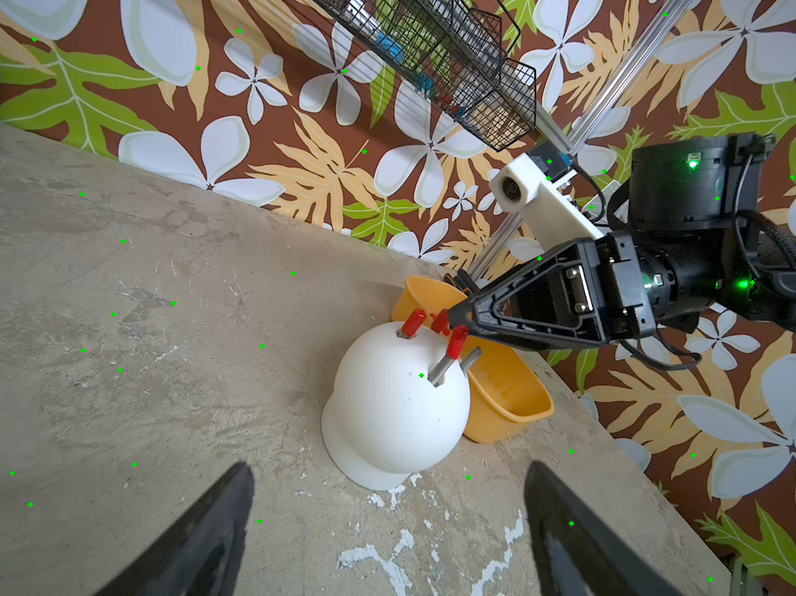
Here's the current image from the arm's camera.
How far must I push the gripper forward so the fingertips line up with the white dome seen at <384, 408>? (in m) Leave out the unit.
0.117

